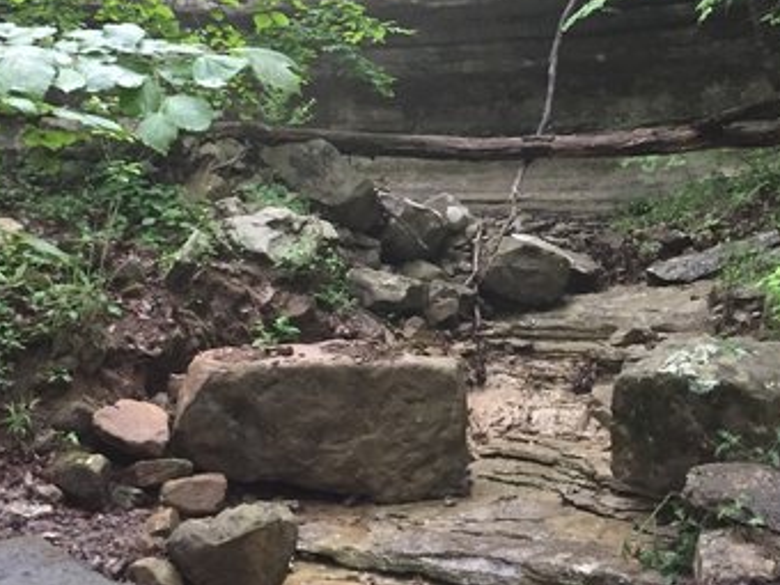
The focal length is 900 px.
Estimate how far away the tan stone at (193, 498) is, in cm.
505.5
